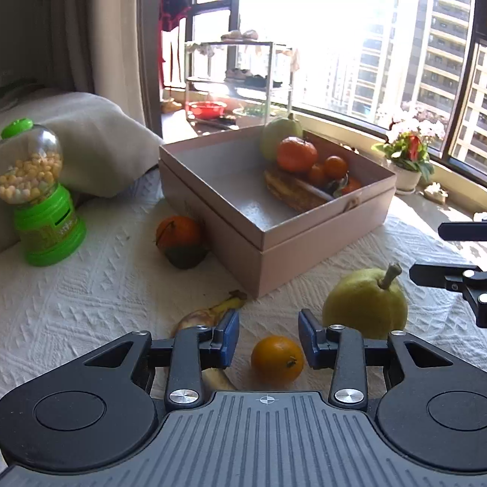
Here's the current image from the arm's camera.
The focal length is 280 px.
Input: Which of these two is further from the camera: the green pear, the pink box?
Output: The pink box
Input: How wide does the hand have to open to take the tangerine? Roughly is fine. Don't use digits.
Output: Four centimetres
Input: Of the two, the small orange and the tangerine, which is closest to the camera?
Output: The small orange
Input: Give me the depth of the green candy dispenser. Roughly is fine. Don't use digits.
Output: Twenty centimetres
